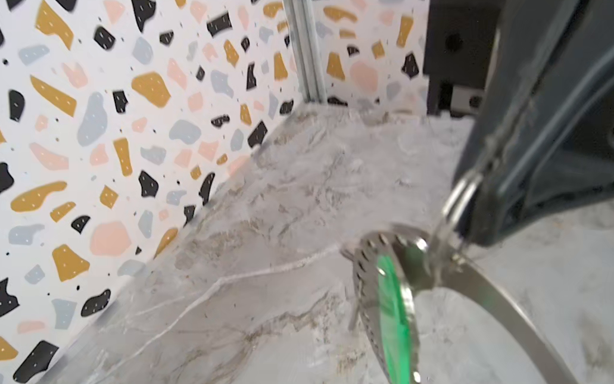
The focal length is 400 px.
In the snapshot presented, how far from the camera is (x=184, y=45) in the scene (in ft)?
1.98

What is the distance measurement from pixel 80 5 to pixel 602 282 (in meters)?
0.64

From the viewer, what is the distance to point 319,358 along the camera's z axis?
0.42 meters

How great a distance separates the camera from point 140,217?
1.909ft

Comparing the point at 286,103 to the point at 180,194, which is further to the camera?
the point at 286,103

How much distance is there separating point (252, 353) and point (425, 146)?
401mm

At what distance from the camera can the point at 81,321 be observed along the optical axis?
0.52 metres

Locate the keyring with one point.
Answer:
[505,312]

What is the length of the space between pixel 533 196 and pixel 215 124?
2.060 ft

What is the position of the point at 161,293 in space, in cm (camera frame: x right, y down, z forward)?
(-20.5, 13.3, 52.8)

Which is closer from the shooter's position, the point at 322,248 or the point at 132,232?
the point at 322,248

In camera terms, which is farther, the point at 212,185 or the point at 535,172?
the point at 212,185

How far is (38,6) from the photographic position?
434 millimetres

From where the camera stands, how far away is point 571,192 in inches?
4.54

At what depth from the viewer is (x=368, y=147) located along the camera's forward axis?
0.68m

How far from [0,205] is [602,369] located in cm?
62.8

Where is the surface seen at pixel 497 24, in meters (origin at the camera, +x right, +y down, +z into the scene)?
(0.061, -0.049, 0.144)

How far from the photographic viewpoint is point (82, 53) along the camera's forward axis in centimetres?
48.1
